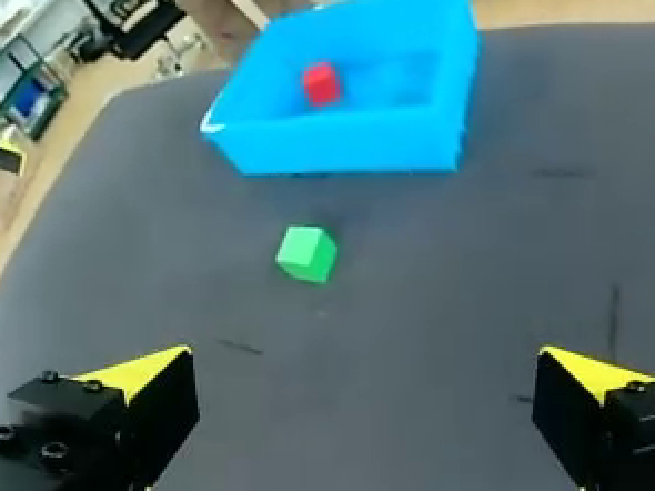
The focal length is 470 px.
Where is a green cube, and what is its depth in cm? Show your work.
Location: (307, 254)
Edges: (280, 247), (336, 261)
Apparent size = √((336 - 280)² + (261 - 247)²) = 58 px
True size ≈ 4.3 cm
Distance from the camera = focal length × true size / apparent size = 470 × 4.3 / 58 = 34.8 cm
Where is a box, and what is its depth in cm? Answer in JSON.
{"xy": [343, 147], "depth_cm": 37.2}
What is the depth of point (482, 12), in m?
1.674
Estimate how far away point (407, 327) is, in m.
0.301
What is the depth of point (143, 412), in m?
0.073
